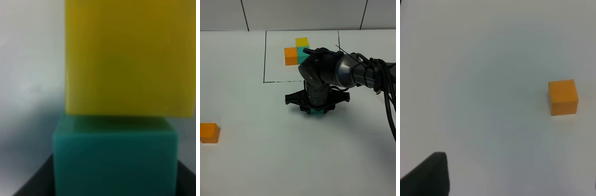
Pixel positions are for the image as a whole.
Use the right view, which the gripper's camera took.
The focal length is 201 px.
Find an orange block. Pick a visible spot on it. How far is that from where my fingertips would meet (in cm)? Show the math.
Where the fingertips would meet: pixel (528, 161), depth ≈ 10.2 cm
Orange block: pixel (563, 97), depth ≈ 33.7 cm
Ahead = object depth - fingertip depth = 33.7 - 10.2 = 23.5 cm
Right of the fingertips ≈ 7.4 cm
Down from the fingertips ≈ -2.2 cm
Straight-line distance = √(ahead² + right² + down²) = √(23.5² + 7.4² + (-2.2)²) = 24.7 cm
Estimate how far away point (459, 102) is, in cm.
40.1
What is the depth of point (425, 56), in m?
0.48
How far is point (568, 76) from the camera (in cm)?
40.5
